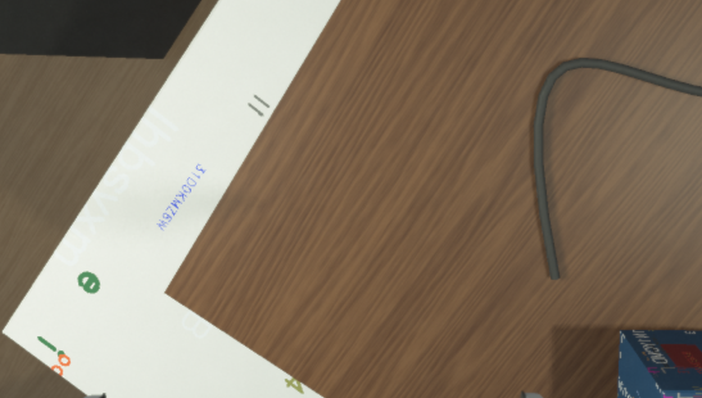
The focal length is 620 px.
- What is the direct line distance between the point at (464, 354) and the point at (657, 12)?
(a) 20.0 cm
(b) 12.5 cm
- (a) 20.0 cm
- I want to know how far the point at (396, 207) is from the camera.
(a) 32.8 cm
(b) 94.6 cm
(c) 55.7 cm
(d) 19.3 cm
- (a) 32.8 cm
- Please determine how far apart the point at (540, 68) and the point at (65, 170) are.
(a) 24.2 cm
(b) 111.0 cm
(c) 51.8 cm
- (b) 111.0 cm
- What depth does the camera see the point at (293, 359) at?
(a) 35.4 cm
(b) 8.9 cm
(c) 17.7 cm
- (a) 35.4 cm
